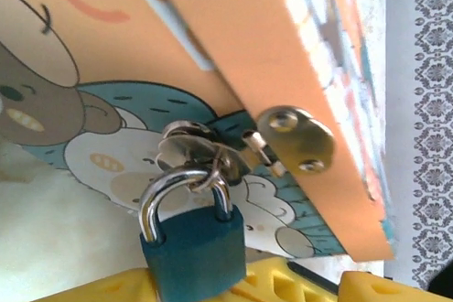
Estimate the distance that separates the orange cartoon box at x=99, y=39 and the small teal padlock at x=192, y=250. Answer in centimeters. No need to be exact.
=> approximately 5 cm
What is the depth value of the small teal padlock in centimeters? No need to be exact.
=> approximately 8 cm
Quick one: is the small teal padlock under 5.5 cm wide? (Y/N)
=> Y
